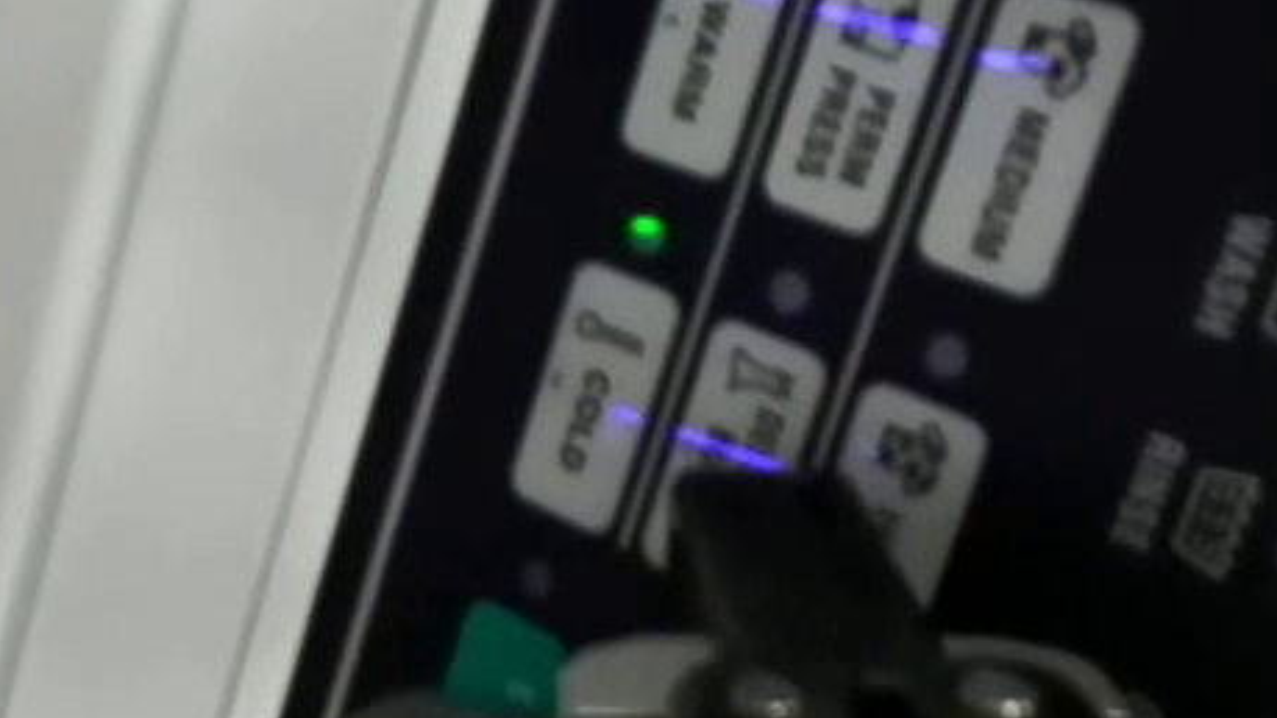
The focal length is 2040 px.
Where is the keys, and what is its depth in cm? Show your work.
Location: (1027, 143)
Opposite edges: (961, 113), (1092, 161)
Size in the image = sqrt((1092 - 961)**2 + (161 - 113)**2) = 140 px
Real size ~ 1.1 cm
Depth = focal length * real size / size in the image = 2040 * 1.1 / 140 = 16.0 cm
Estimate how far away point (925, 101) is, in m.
0.168
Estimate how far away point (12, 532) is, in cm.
24.7
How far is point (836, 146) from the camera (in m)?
0.173
